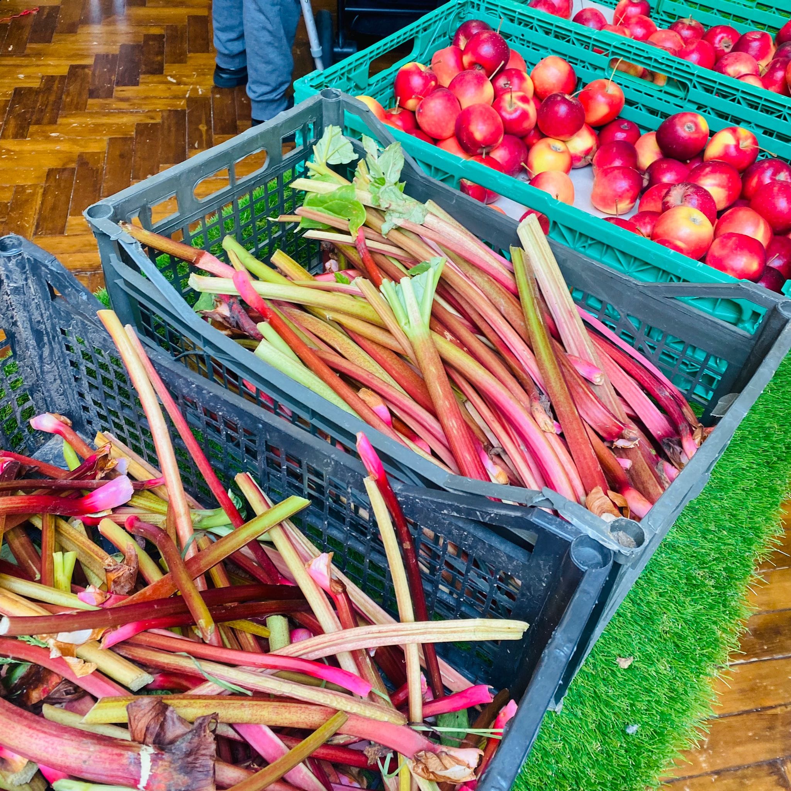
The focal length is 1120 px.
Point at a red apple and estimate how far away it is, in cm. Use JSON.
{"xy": [685, 229], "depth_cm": 142.2}
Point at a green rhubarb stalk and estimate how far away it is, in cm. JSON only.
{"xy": [561, 392], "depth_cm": 114.6}
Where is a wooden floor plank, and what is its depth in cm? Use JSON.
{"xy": [55, 202], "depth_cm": 194.5}
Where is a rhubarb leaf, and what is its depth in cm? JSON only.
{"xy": [336, 208], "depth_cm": 128.2}
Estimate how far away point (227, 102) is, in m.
2.28
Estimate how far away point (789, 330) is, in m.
1.14
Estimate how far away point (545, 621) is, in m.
0.99
